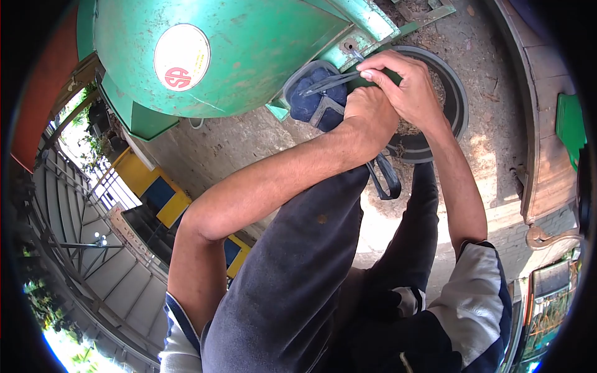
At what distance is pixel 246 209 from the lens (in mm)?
218

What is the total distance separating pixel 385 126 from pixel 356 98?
5.6 cm

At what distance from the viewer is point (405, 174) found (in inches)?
45.02

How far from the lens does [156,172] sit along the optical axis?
4.16 meters

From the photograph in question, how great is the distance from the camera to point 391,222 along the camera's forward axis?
1.61 metres

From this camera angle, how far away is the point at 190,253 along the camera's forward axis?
0.20 meters

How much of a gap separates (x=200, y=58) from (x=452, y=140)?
1.093 feet

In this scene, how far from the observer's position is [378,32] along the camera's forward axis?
0.17m

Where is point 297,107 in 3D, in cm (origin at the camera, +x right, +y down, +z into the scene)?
(-0.5, -13.3, 28.1)

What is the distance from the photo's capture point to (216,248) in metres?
0.22

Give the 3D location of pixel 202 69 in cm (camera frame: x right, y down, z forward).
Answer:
(-10.1, -12.5, 14.7)

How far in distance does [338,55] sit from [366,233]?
186.8cm

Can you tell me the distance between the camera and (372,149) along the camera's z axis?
0.22m

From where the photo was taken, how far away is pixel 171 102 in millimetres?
180

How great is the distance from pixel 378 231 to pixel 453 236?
5.236 feet

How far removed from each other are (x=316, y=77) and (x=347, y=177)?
14.9cm

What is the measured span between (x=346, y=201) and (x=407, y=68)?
0.19 meters

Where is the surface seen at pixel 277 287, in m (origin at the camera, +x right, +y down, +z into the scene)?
(-0.019, 0.076, 0.138)
